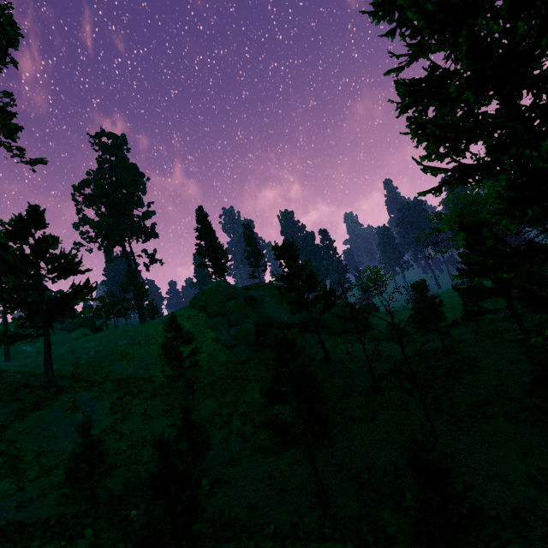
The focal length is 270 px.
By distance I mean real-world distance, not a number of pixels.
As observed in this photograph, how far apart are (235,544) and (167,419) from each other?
441 inches

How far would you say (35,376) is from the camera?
26219 mm

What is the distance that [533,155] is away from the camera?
7336mm

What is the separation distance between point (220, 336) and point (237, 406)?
15.7 metres

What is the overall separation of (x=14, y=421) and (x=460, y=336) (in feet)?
117

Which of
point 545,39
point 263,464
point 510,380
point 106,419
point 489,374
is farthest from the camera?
point 106,419

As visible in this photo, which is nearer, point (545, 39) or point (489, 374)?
point (545, 39)

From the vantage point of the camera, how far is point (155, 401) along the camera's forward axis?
20156 millimetres

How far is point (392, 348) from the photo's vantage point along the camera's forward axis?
27828 millimetres

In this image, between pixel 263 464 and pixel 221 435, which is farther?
pixel 221 435

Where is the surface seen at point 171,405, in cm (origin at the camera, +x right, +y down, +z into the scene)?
(-727, 934, 1947)

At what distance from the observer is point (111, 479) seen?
13609mm

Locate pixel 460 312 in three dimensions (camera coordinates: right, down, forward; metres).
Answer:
(26.00, 5.44, 38.25)

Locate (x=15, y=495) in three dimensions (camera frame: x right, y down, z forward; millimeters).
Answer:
(-11564, 9915, 12273)

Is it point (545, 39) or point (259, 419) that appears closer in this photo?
point (545, 39)

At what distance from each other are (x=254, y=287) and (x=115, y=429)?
35335 mm

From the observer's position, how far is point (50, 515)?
36.3 feet

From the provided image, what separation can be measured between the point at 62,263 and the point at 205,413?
67.0ft

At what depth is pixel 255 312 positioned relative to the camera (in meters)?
39.4

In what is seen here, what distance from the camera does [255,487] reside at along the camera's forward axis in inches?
447

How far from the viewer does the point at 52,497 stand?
12492mm

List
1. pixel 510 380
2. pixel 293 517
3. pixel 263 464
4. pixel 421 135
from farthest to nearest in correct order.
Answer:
1. pixel 510 380
2. pixel 263 464
3. pixel 421 135
4. pixel 293 517

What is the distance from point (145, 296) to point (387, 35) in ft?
130
